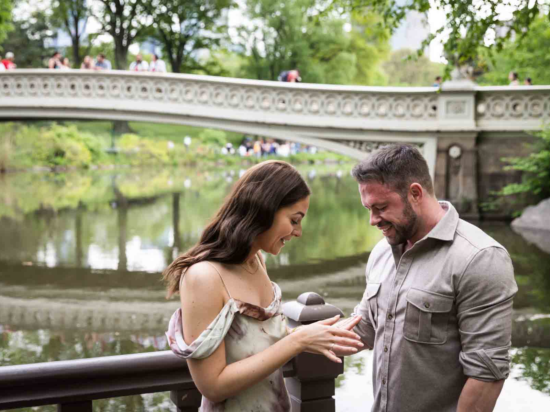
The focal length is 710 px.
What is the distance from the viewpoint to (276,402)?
2127mm

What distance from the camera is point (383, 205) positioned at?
7.37ft

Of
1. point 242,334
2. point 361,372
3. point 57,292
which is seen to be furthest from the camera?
point 57,292

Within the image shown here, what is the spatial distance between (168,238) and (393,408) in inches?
485

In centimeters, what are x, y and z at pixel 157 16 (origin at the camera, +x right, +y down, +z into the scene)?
(-672, -1089, 4077)

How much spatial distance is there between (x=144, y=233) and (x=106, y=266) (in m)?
3.58

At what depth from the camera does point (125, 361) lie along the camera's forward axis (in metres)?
2.17

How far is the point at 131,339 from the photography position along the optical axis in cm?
742

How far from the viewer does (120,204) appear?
2055cm

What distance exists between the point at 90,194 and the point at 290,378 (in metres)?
21.8

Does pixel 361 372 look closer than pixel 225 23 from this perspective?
Yes

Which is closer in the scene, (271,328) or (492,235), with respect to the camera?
(271,328)

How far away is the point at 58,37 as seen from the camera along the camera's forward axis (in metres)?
72.8

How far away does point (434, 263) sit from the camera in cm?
220

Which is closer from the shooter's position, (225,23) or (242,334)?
(242,334)

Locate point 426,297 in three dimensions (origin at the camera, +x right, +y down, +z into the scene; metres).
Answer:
(0.47, 0.28, 2.18)

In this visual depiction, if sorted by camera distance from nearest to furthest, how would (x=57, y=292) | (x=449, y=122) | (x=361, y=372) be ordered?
1. (x=361, y=372)
2. (x=57, y=292)
3. (x=449, y=122)

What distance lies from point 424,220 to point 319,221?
15.5 meters

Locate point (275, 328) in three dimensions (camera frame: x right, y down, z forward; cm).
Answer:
(0, 37, 213)

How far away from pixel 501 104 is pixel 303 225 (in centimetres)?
531

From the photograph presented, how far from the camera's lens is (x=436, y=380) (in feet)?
7.28

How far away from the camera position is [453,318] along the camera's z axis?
2184 mm

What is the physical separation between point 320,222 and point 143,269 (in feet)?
23.5
